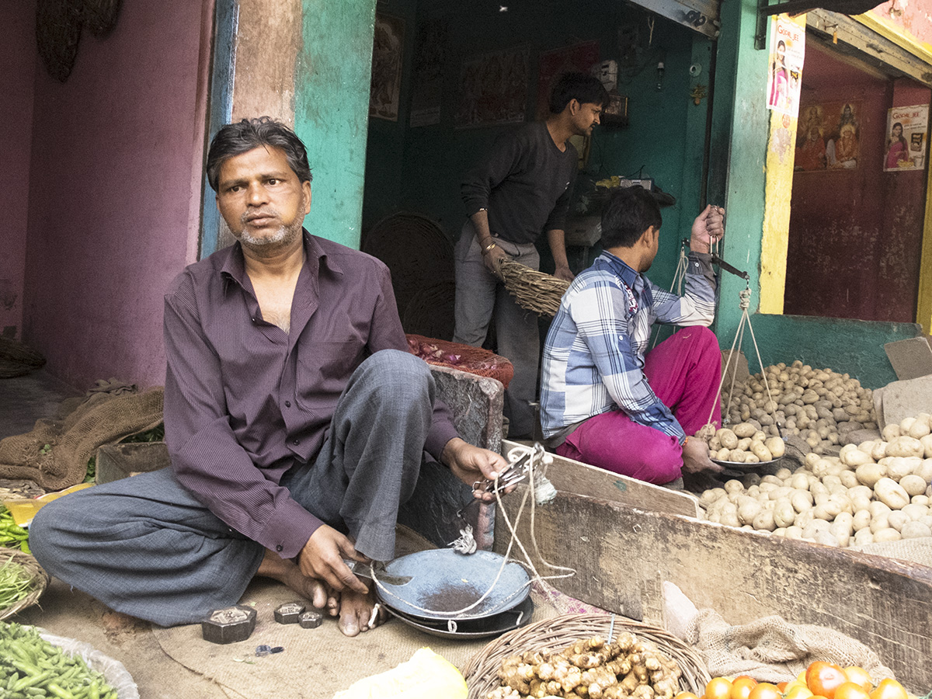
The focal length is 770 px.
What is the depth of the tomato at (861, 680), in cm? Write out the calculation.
Endpoints: (844, 668), (873, 686)
Physical size ≈ 6.6 cm
Size in the image = √((873 − 844)² + (686 − 668)²) = 34 px
Distance = focal length × physical size ÷ size in the image = 770 × 6.6 ÷ 34 = 149.5 cm
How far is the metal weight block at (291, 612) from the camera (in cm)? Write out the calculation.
Endpoints: (274, 610), (304, 610)
Physical size ≈ 8.1 cm
Size in the image = 304 − 274 = 30 px
Distance = focal length × physical size ÷ size in the image = 770 × 8.1 ÷ 30 = 207.9 cm
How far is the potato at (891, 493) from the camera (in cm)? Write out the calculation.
Endpoints: (876, 481), (907, 504)
Physical size ≈ 13.2 cm
Size in the image = √((907 − 876)² + (504 − 481)²) = 39 px
Distance = focal length × physical size ÷ size in the image = 770 × 13.2 ÷ 39 = 260.6 cm
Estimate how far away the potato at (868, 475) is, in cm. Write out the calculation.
Endpoints: (855, 473), (885, 473)
Physical size ≈ 11.2 cm
Size in the image = 885 − 855 = 30 px
Distance = focal length × physical size ÷ size in the image = 770 × 11.2 ÷ 30 = 287.5 cm
